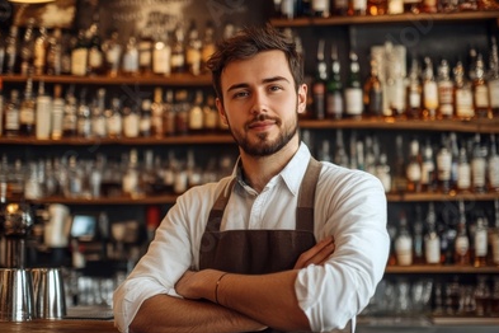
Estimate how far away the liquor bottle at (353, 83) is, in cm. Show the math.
Endpoints: (351, 49), (354, 117)
Actual size: about 36.4 cm
Size in the image = sqrt((354 - 351)^2 + (117 - 49)^2) = 68 px
Focal length: about 740 px
Distance from the camera = focal length * actual size / size in the image = 740 * 36.4 / 68 = 396.1 cm
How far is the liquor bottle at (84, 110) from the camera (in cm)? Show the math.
Endpoints: (84, 87), (84, 137)
Actual size: about 27.9 cm
Size in the image = 137 - 87 = 50 px
Distance from the camera = focal length * actual size / size in the image = 740 * 27.9 / 50 = 412.9 cm
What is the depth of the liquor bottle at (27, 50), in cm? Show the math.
Endpoints: (29, 19), (27, 74)
Actual size: about 31.7 cm
Size in the image = sqrt((29 - 27)^2 + (74 - 19)^2) = 55 px
Distance from the camera = focal length * actual size / size in the image = 740 * 31.7 / 55 = 426.5 cm
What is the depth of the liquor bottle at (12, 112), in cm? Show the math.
Endpoints: (12, 89), (11, 136)
Actual size: about 26.6 cm
Size in the image = sqrt((12 - 11)^2 + (136 - 89)^2) = 47 px
Distance from the camera = focal length * actual size / size in the image = 740 * 26.6 / 47 = 418.8 cm
